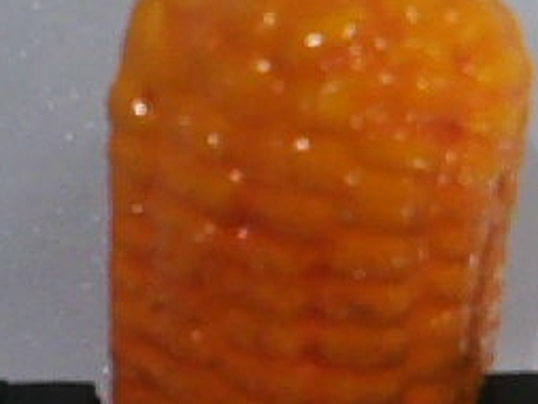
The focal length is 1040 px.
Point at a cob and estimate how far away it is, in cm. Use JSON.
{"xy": [320, 94], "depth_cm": 9.1}
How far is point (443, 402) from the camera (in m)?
0.102
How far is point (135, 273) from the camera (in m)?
0.102
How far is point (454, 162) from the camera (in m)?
0.095
